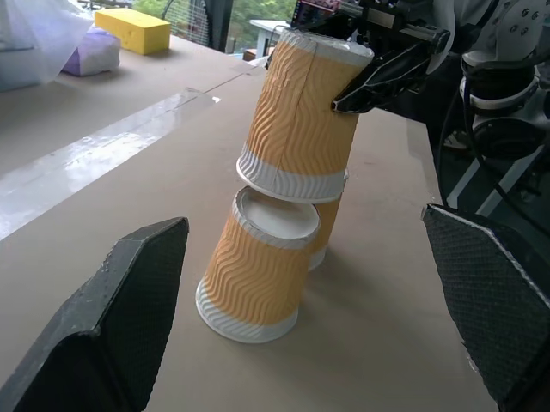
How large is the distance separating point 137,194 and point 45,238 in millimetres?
83

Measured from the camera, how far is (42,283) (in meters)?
0.212

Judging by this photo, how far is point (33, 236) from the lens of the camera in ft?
0.783

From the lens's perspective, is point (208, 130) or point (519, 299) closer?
point (519, 299)

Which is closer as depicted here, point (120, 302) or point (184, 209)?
point (120, 302)

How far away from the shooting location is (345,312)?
257mm

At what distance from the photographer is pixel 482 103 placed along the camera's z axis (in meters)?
0.340

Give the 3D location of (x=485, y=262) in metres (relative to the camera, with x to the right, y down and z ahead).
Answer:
(0.045, 0.012, 0.071)

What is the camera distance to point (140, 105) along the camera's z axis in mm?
453

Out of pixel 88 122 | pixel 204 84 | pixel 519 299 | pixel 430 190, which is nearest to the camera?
pixel 519 299

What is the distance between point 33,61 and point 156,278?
448mm

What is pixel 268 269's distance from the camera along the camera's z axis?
0.623ft

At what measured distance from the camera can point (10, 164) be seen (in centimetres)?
29.5

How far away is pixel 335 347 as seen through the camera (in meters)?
0.229

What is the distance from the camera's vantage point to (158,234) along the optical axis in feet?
0.267

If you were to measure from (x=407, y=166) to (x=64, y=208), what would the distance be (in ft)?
1.500

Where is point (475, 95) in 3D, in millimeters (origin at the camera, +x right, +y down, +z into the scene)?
(202, -114, 339)

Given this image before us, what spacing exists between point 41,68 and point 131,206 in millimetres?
263

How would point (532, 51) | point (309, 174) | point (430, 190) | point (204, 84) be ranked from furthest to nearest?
point (204, 84), point (430, 190), point (532, 51), point (309, 174)

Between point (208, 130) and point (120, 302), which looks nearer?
point (120, 302)

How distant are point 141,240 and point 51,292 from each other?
182 millimetres

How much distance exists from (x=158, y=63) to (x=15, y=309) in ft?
1.740

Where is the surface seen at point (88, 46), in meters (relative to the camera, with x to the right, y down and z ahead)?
(-0.259, -0.223, 0.458)
